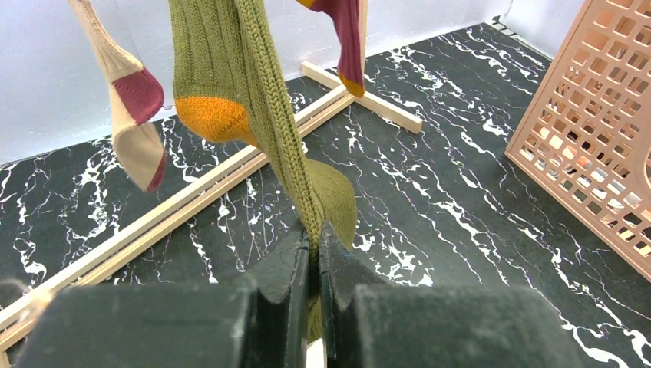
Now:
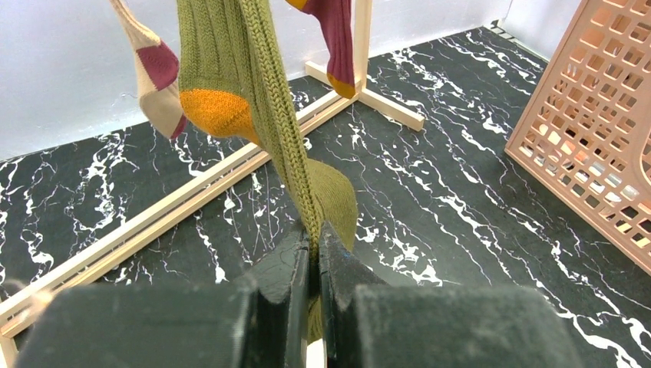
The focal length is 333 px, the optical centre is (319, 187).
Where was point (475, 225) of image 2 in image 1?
[474, 232]
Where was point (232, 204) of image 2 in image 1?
[226, 211]
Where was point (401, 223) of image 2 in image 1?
[397, 230]
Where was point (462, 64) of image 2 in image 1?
[462, 63]
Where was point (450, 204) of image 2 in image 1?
[448, 210]
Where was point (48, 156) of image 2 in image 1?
[42, 162]
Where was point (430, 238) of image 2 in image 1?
[427, 246]
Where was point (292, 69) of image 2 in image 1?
[288, 69]
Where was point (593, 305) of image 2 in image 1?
[594, 316]
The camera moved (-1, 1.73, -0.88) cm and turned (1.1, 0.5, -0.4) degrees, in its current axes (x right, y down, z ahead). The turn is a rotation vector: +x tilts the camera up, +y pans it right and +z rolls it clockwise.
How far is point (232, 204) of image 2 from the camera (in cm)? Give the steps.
Same point in image 1: (226, 211)
Lens distortion: small
With the camera's turn undone = (226, 211) rotated by (-1.1, -0.5, 0.4) degrees = (223, 217)
Disparity in y = 217 - 204 = 13 px
Pixels from centre = 217 - 187 = 30 px
Depth = (focal length * move down - pixels from centre * move ahead) / disparity = (333 * 1.73 - 30 * (-0.88)) / 13 = (576.09 - (-26.4)) / 13 = 602.49 / 13 = 46.3 cm
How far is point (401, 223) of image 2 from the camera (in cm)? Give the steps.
Same point in image 1: (397, 230)
Lens distortion: small
With the camera's turn undone = (397, 230) rotated by (-1.1, -0.5, 0.4) degrees = (394, 237)
Disparity in y = 237 - 223 = 14 px
Pixels from centre = 237 - 187 = 50 px
Depth = (focal length * move down - pixels from centre * move ahead) / disparity = (333 * 1.73 - 50 * (-0.88)) / 14 = (576.09 - (-44)) / 14 = 620.09 / 14 = 44.3 cm
